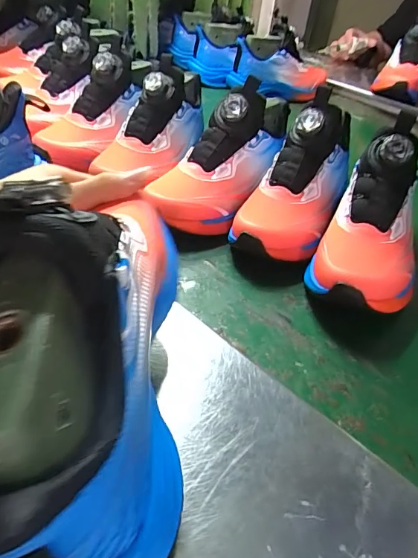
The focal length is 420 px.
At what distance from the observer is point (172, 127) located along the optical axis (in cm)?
53.9

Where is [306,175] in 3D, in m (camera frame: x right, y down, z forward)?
(0.104, -0.109, 0.449)

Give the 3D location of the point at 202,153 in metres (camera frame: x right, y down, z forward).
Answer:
(-0.007, -0.140, 0.474)

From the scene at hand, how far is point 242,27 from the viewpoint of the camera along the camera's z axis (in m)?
0.889

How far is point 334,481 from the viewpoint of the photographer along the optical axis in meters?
0.238

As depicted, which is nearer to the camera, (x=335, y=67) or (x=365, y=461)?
(x=365, y=461)

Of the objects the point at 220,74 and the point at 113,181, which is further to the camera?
the point at 220,74

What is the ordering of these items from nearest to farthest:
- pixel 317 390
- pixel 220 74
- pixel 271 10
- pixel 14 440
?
pixel 14 440 → pixel 317 390 → pixel 220 74 → pixel 271 10

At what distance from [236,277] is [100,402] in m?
0.286

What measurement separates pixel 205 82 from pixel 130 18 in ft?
0.621

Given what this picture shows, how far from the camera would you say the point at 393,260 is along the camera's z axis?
0.379 m

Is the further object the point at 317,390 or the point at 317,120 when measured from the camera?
the point at 317,120

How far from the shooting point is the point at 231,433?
0.255m

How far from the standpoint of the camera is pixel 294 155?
45.2cm

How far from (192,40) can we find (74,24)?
363 millimetres

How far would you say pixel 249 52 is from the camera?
841 mm

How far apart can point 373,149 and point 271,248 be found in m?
0.134

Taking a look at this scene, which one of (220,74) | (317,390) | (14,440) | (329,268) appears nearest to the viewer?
(14,440)

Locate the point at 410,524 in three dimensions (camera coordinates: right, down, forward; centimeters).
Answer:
(10.6, 13.0, 22.4)

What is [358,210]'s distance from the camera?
15.52 inches

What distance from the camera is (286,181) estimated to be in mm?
448

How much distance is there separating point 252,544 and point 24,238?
179mm

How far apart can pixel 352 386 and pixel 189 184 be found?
0.888ft
